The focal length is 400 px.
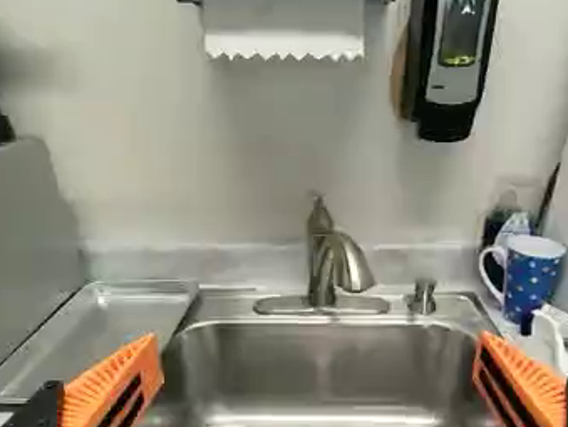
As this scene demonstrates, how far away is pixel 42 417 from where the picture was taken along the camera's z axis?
0.400ft

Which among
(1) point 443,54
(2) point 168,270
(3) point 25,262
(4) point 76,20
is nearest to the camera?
(1) point 443,54

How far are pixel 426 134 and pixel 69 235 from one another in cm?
68.1

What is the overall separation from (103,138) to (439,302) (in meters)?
0.716

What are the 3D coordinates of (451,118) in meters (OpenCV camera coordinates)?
(0.267, -0.150, 0.638)

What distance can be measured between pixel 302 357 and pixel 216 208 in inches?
13.43

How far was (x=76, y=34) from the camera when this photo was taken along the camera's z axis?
73.8 centimetres

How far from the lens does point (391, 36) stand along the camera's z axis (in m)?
0.692

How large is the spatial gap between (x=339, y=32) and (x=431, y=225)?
1.445 ft

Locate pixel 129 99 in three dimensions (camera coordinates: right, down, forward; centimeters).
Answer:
(-27.6, -20.1, 76.9)

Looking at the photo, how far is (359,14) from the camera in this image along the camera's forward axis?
0.517m

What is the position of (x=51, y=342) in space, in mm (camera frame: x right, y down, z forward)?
(-395, 222, 693)

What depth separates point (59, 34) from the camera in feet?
2.425

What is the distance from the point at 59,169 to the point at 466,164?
787 mm

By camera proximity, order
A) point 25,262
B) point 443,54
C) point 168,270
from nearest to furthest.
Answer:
point 443,54
point 25,262
point 168,270

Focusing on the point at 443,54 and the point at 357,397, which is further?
the point at 357,397

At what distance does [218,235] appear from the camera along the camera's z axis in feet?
2.785

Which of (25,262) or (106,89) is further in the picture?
(106,89)

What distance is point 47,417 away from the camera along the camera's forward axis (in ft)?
0.401

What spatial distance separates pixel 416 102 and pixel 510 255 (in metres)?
0.306

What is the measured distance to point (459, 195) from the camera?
2.534 ft

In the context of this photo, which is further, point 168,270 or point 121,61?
point 168,270

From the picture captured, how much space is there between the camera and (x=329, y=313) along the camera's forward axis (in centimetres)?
73.2
